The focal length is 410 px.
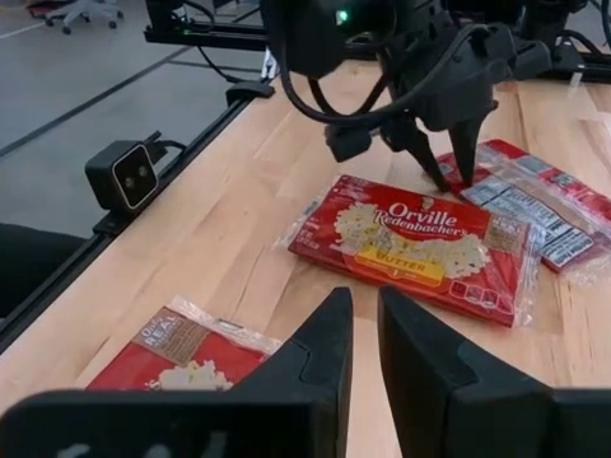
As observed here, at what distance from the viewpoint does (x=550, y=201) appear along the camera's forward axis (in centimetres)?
35.1

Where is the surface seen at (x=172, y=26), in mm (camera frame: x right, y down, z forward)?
(-232, -357, 737)

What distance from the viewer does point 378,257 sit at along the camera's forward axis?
0.978ft

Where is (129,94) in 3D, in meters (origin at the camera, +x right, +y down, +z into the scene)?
(-1.066, -0.815, 2.565)

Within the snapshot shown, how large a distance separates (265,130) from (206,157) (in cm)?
8.0

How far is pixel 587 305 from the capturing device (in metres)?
0.27

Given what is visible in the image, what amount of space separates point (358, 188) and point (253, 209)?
0.09m

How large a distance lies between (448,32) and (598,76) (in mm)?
427

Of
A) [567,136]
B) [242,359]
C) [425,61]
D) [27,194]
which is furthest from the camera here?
[27,194]

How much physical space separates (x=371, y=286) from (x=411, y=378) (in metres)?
0.22

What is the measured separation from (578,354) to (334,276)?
16.3 cm

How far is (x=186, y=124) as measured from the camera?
226.2cm

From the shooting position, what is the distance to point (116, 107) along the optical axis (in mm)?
2425

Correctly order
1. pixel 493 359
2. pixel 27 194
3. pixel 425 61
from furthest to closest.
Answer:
1. pixel 27 194
2. pixel 425 61
3. pixel 493 359

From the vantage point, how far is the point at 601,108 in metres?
0.50

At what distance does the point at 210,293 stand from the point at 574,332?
0.24 meters

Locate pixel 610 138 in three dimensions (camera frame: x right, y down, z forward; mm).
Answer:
(344, -103, 442)

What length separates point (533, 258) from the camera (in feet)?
0.99

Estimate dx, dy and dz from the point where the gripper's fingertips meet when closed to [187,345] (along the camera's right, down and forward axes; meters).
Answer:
(-0.088, 0.052, 0.146)

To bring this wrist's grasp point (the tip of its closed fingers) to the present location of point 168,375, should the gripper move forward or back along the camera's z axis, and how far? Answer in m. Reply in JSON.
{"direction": "forward", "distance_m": 0.128}

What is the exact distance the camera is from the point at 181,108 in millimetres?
2401

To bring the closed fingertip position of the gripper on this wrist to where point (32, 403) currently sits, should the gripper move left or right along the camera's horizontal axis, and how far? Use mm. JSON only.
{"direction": "left", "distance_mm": 40}

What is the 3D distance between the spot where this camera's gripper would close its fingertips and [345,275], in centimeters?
19.2

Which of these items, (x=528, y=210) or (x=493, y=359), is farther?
(x=528, y=210)

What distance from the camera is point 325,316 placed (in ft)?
0.28

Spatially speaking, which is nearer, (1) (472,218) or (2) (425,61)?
(2) (425,61)
